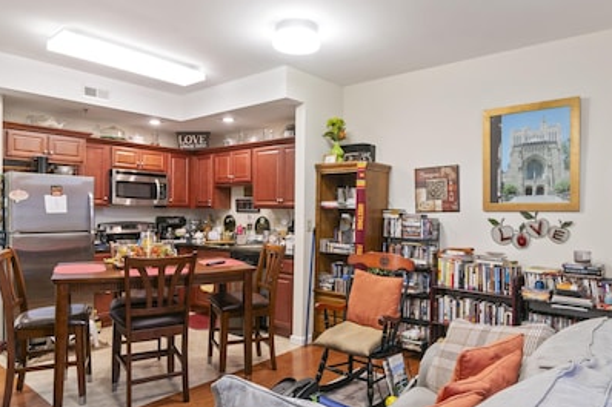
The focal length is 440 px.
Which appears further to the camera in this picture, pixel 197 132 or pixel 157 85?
pixel 197 132

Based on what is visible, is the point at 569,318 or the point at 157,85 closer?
the point at 569,318

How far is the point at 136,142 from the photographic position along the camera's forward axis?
5640 millimetres

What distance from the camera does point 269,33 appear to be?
3.48 m

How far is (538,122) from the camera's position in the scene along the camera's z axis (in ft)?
12.0

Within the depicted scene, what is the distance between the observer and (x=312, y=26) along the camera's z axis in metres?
3.33

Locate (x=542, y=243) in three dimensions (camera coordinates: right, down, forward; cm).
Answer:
(195, 33, 364)

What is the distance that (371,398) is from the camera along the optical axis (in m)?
2.82

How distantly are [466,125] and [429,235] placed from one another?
1.07m

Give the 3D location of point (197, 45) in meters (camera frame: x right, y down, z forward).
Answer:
(-0.90, -1.31, 3.75)

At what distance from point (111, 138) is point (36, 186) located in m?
1.27

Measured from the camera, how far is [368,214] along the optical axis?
4249mm

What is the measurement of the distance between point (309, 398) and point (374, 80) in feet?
11.6

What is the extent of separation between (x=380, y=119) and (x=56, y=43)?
2970mm

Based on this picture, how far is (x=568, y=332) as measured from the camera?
1.68 metres

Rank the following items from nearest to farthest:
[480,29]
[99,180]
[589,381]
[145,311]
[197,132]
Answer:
[589,381] → [145,311] → [480,29] → [99,180] → [197,132]

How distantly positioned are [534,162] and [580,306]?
1.22m

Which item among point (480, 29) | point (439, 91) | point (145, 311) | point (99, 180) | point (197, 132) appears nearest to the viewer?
point (145, 311)

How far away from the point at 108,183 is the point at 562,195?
4.66 meters

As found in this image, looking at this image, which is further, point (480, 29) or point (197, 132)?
point (197, 132)

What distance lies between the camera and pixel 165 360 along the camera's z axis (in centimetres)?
382

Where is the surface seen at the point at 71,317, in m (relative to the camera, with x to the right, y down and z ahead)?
(-1.56, 0.76, 2.94)

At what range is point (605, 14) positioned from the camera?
124 inches
